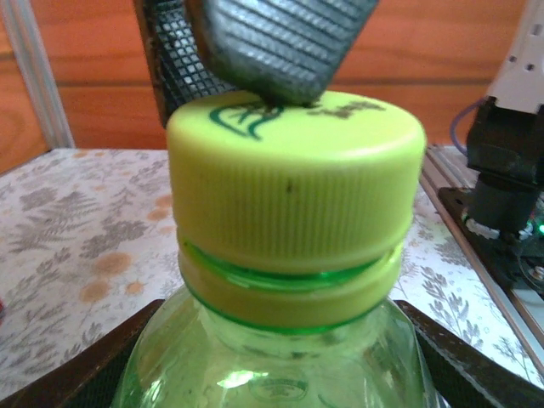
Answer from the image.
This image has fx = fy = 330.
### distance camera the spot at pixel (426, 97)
62.6 cm

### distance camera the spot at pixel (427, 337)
6.9 cm

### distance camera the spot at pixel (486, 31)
56.3 cm

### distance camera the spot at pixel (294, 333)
6.5 cm

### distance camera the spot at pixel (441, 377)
6.5 cm

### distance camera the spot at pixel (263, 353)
6.7 cm

